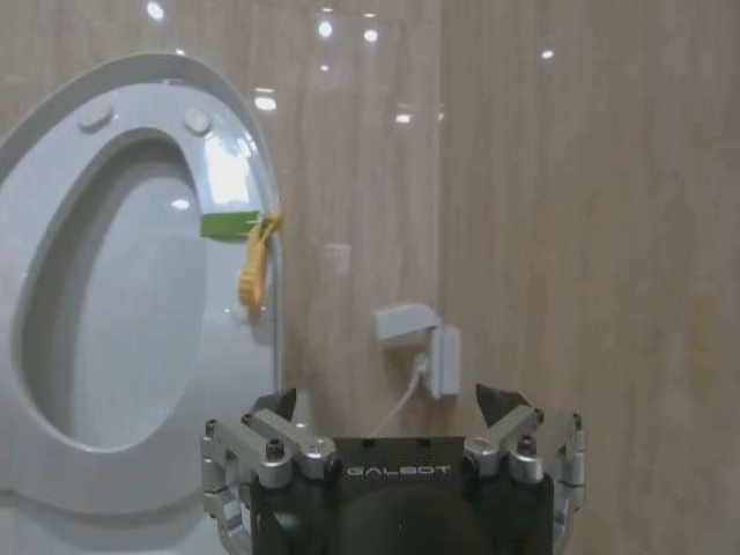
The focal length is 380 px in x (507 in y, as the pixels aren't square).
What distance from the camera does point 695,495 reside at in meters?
0.200

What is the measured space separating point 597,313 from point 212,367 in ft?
1.215

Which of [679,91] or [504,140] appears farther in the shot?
[504,140]

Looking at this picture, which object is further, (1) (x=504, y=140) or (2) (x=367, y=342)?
(2) (x=367, y=342)

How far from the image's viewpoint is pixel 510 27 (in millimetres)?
464

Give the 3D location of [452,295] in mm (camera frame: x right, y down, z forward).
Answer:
(143, 17, 683)

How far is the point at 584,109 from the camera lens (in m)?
0.310

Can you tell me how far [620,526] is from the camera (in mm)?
251

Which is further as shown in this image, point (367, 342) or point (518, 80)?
point (367, 342)

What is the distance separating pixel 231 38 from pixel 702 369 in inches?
33.36

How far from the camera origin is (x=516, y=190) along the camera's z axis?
0.433m

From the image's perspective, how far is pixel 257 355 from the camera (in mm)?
407

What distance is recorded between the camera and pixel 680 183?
218mm

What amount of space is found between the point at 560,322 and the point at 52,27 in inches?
37.31

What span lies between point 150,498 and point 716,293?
0.484 meters

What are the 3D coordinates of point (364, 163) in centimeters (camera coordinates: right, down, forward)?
(-2.0, -19.4, 81.6)

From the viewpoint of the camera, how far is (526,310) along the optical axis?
0.396 meters
